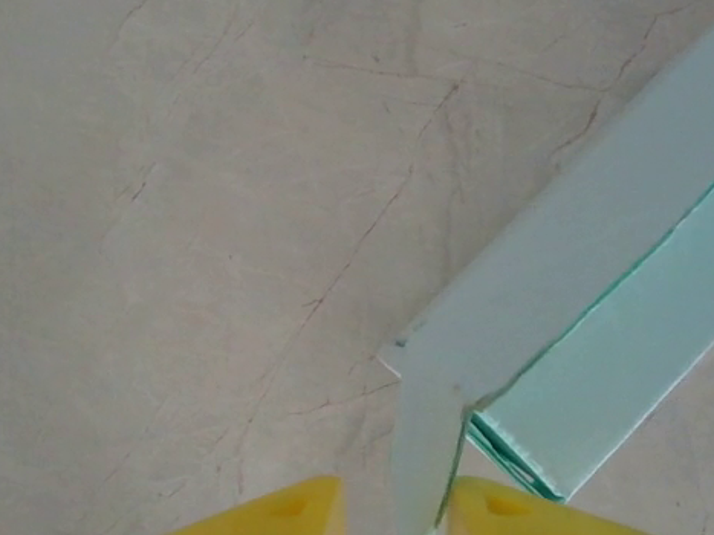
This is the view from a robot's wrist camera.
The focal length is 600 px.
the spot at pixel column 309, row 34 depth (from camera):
0.229 metres
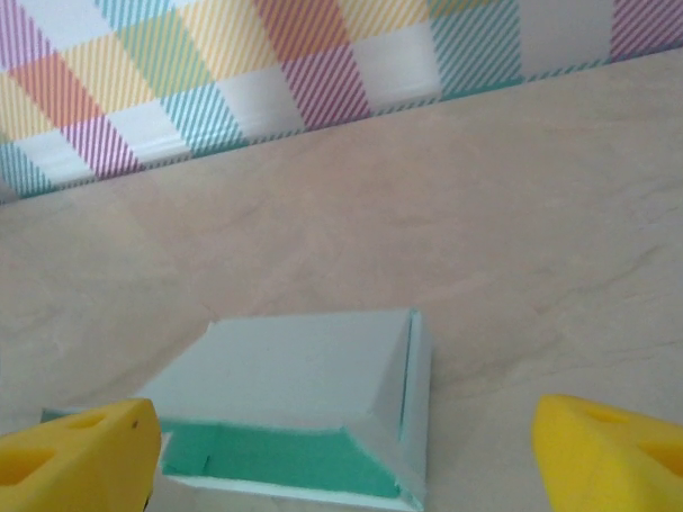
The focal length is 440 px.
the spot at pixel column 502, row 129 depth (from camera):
0.431 metres
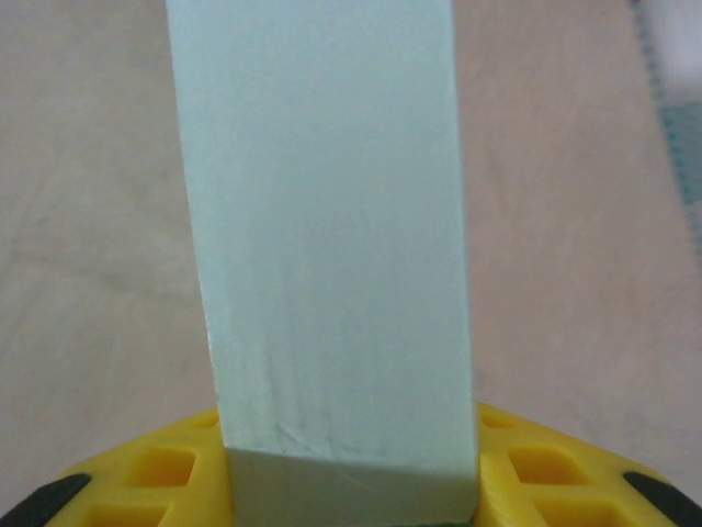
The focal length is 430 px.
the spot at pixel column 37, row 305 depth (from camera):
0.153 metres
